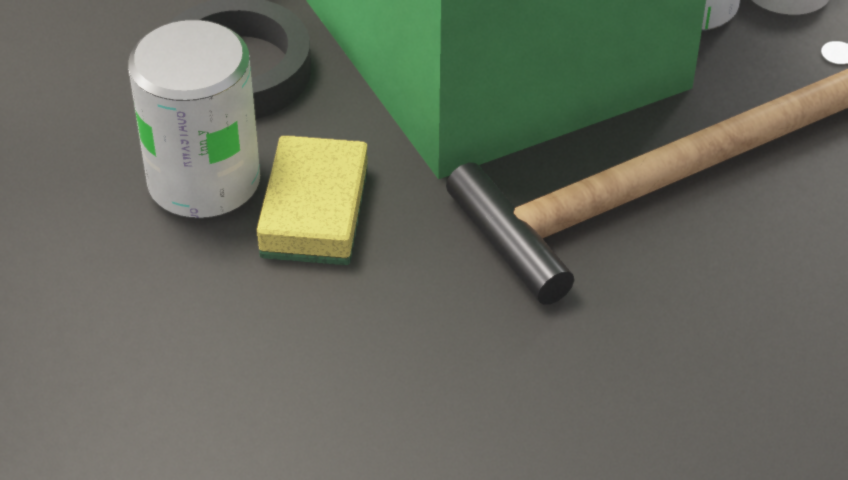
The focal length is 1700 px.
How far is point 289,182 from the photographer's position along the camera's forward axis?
108.7 cm

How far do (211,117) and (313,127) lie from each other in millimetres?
136

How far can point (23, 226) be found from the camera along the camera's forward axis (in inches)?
43.09

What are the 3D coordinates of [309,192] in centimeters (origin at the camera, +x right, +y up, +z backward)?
(-7.3, 3.0, -108.0)

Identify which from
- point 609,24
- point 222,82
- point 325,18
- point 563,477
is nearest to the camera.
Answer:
point 563,477

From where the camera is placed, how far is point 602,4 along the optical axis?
1.087m

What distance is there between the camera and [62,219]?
43.27 inches

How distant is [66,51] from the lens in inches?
47.78

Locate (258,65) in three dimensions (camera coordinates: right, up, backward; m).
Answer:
(-0.117, 0.123, -1.204)

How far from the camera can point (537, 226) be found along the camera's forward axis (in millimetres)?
1069

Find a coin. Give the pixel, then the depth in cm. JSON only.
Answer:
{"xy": [835, 53], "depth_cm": 121.2}

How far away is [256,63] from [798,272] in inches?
15.98

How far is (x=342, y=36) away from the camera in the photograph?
120.7 cm

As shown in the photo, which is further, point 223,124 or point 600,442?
point 223,124

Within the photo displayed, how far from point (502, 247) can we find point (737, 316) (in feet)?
0.493

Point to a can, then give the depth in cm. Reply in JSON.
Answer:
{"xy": [195, 118], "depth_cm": 103.2}

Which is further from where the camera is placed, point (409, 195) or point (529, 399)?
point (409, 195)

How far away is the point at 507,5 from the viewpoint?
104.7 centimetres

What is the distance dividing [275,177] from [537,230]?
171 mm
